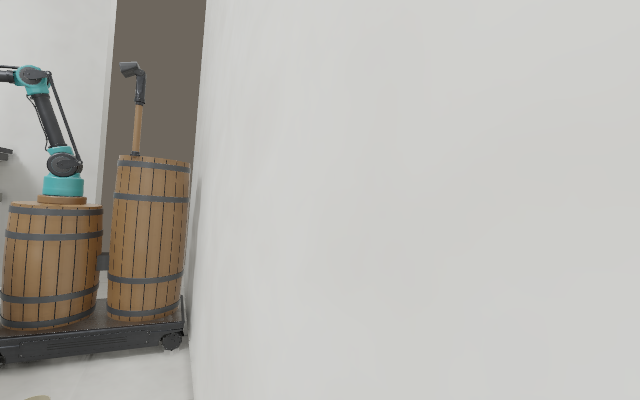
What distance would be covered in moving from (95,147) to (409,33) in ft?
8.682

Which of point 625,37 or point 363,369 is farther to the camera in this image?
point 363,369

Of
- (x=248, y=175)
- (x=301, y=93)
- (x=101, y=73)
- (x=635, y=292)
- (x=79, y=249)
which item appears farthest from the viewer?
(x=101, y=73)

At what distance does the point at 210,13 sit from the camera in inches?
83.47

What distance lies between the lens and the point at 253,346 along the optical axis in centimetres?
51.7

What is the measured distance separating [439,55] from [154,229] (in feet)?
5.623

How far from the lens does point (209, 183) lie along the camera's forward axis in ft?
4.441

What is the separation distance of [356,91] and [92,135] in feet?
8.517

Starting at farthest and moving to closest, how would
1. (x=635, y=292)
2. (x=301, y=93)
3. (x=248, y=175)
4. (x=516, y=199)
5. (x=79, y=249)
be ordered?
(x=79, y=249)
(x=248, y=175)
(x=301, y=93)
(x=516, y=199)
(x=635, y=292)

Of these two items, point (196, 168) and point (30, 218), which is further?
point (196, 168)

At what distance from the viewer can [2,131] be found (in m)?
2.011

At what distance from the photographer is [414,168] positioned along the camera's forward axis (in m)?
0.200

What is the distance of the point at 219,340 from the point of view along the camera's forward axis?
824mm

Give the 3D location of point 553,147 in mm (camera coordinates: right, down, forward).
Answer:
(97, -22, 127)

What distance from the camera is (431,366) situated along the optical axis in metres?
0.176

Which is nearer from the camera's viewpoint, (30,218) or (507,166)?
(507,166)

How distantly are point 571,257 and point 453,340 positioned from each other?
0.243 feet

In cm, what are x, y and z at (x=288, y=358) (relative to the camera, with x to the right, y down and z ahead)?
(-3.8, 19.2, 37.2)

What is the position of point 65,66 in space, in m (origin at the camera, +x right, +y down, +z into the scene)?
(-1.774, -0.931, 2.136)

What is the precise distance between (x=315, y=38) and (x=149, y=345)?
1.757 metres

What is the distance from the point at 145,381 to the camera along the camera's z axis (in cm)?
136.7

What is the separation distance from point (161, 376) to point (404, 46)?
1704mm

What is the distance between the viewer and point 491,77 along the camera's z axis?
155mm
